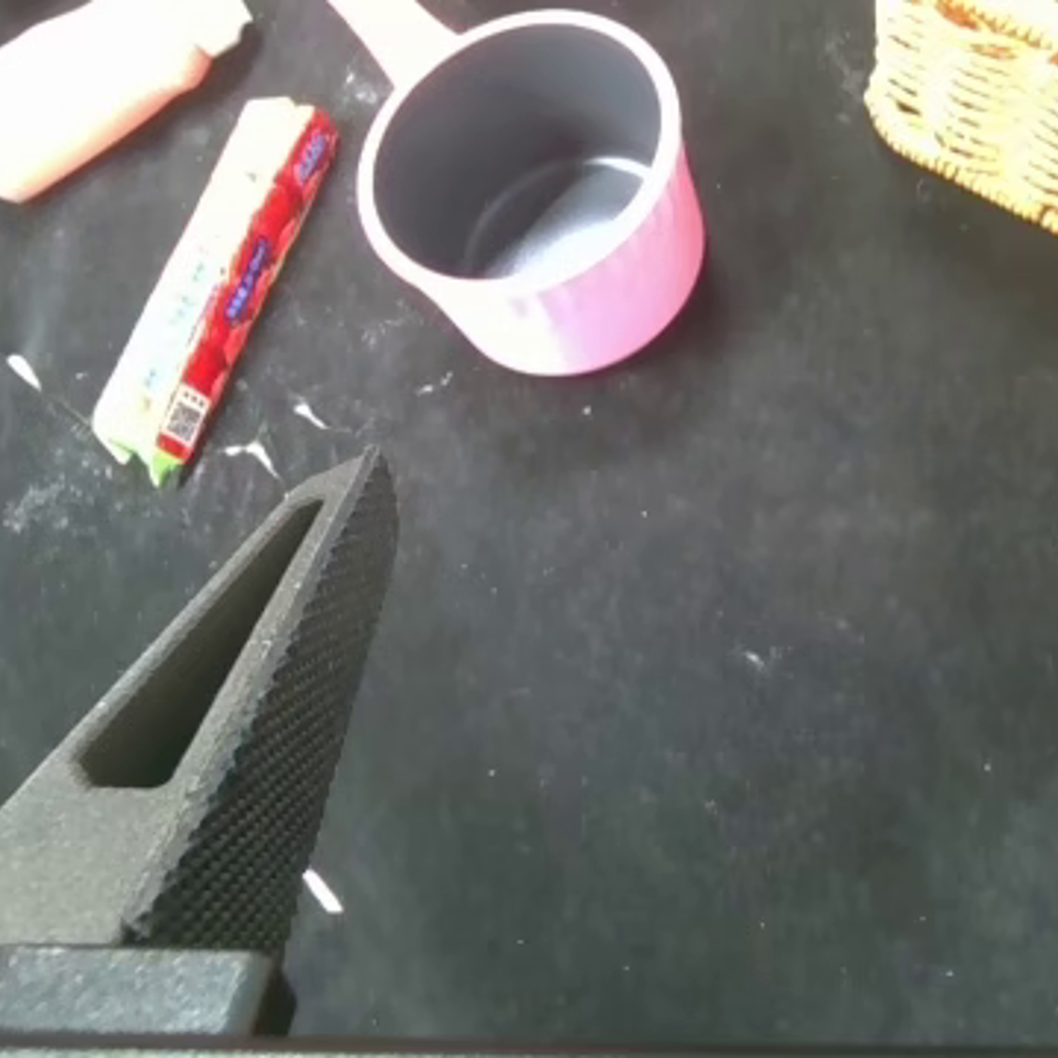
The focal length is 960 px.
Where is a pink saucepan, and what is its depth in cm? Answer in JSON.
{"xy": [521, 180], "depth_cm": 30.1}
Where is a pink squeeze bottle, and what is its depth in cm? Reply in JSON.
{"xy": [60, 92], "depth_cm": 33.9}
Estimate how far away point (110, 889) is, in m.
0.069
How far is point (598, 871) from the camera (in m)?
0.241
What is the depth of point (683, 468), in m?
0.267
